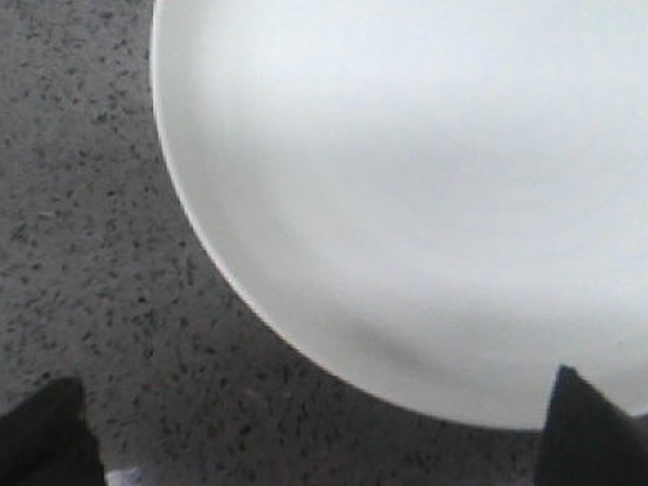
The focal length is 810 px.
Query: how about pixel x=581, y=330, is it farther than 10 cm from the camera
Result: Yep
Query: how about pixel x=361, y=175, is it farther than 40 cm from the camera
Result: Nope
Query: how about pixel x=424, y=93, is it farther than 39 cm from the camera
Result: Nope
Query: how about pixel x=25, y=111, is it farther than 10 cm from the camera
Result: Yep
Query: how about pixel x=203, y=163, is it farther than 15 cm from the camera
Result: Yep
